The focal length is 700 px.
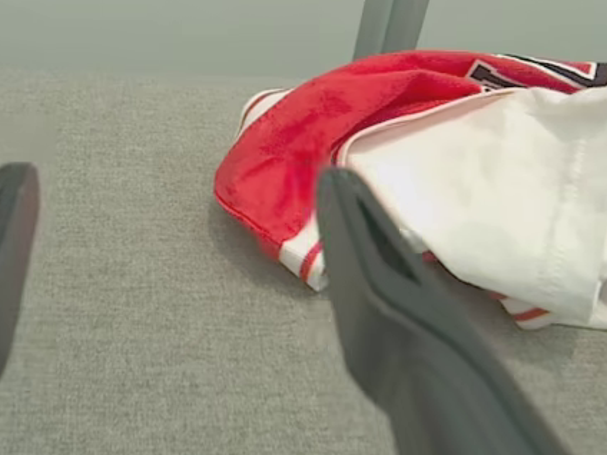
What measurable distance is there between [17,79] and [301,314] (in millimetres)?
244

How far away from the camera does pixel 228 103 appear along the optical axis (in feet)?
1.360

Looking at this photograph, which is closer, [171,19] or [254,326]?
[254,326]

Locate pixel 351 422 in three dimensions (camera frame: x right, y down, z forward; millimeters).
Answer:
(14, 62, 242)

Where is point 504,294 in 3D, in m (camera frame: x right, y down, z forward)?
(0.069, 0.022, 0.269)

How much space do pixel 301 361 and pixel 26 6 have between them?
0.566m

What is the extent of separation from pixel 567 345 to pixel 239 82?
252 mm

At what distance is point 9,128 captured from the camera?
347mm

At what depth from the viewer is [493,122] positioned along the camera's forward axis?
0.978ft

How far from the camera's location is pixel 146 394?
232 millimetres

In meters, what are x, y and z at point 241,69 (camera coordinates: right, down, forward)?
(-0.066, -0.175, 0.763)

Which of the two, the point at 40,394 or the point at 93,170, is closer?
the point at 40,394

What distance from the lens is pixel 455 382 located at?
3.05 inches

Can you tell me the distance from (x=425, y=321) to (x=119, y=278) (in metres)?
0.205

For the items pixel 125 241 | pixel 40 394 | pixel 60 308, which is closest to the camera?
pixel 40 394

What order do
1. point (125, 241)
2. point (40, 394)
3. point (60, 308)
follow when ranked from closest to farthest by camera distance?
point (40, 394) → point (60, 308) → point (125, 241)

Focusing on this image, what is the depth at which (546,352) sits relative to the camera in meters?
0.285

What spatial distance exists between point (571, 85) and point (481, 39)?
49.9 cm

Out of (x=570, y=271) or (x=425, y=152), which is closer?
(x=570, y=271)

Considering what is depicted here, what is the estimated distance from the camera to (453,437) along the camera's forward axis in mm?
74

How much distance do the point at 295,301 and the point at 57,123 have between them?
17.1 centimetres

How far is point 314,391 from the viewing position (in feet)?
0.811

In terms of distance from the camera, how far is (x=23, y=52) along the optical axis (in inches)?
27.27
